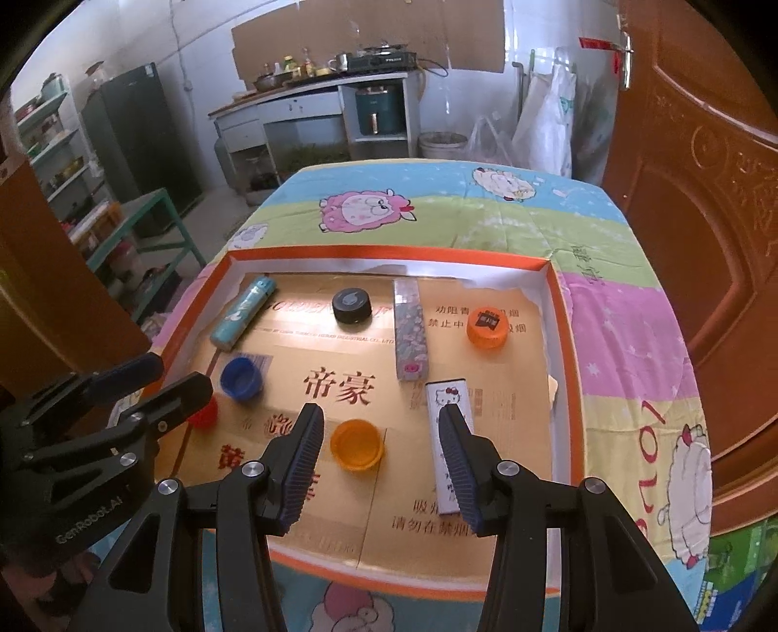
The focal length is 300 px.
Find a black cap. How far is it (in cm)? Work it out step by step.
Location: (352, 308)
Endpoints: (333, 309), (370, 302)
Apparent size = sqrt((370 - 333)**2 + (309 - 302)**2) = 38 px
Physical size ~ 2.8 cm
Distance = focal length * physical size / apparent size = 300 * 2.8 / 38 = 22.1 cm
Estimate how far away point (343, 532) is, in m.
0.14
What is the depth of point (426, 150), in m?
1.42
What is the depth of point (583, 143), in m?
0.96
